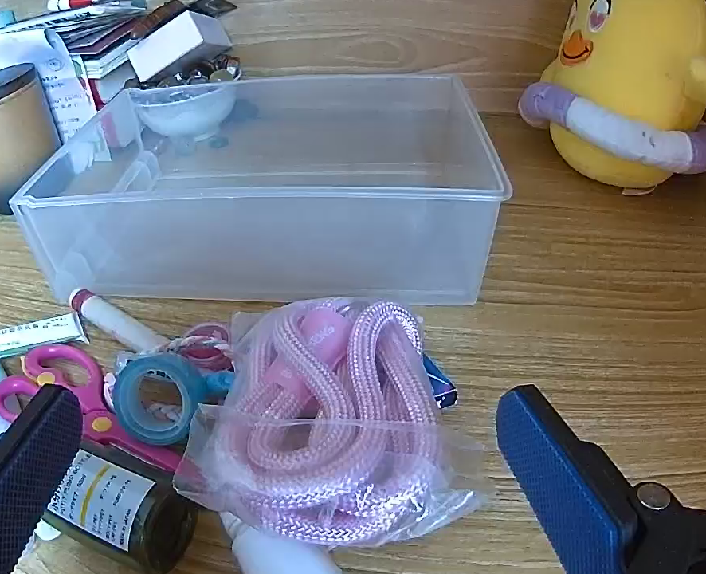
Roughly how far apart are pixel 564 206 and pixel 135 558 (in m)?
0.331

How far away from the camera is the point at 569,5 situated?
361 mm

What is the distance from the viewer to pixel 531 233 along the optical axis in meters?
0.308

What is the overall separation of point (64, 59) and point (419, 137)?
301 millimetres

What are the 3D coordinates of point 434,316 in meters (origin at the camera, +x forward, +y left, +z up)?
(0.259, -0.043, -0.016)

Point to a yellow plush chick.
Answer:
[636, 76]

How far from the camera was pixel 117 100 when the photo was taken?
319 millimetres

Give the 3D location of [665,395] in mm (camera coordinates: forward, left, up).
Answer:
(209, -159, -56)

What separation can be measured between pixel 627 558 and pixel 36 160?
0.434 metres

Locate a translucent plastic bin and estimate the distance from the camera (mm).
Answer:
(265, 235), 234 mm

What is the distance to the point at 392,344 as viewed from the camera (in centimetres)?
19.5

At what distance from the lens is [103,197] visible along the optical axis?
0.219 m

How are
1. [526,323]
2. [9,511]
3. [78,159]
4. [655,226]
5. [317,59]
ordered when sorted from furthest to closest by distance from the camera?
[317,59]
[655,226]
[78,159]
[526,323]
[9,511]

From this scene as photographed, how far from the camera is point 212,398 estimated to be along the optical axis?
0.196 metres

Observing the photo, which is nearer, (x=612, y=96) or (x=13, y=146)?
(x=612, y=96)

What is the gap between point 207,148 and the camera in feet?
1.214

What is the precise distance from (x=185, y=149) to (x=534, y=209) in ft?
0.897

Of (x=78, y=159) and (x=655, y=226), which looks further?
(x=655, y=226)

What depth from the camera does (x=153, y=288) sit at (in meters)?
0.265
